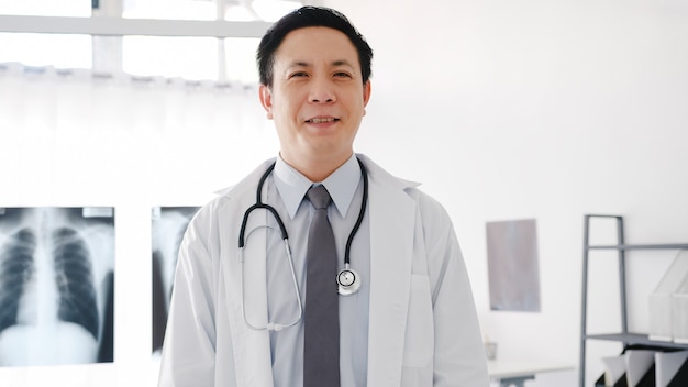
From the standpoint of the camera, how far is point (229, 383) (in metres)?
1.37

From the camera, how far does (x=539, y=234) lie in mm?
3844

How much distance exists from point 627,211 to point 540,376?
0.99 m

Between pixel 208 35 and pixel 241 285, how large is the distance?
138cm

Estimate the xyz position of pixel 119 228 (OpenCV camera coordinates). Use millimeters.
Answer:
(-801, 123, 2766)

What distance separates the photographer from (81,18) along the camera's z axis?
2.55 metres

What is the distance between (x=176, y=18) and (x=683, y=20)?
6.57ft

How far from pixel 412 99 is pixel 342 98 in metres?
3.30

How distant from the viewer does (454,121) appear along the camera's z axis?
4359 millimetres

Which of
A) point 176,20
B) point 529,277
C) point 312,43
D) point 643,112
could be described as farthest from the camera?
point 529,277

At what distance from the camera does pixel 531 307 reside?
155 inches

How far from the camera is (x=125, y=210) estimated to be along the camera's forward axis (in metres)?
2.77

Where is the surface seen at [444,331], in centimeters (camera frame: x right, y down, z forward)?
(18, 25, 140)

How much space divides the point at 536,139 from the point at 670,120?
30.2 inches

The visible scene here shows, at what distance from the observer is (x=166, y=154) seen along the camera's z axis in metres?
2.82

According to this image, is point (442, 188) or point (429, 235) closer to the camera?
point (429, 235)

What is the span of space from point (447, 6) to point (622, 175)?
5.12 feet

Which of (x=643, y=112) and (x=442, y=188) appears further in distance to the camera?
(x=442, y=188)

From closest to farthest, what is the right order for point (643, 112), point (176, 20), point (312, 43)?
1. point (312, 43)
2. point (176, 20)
3. point (643, 112)

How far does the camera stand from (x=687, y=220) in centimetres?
311

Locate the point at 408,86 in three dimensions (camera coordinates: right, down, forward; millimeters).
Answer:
(384, -641, 4641)

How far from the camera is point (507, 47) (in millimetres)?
4023

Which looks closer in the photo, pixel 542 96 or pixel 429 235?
pixel 429 235
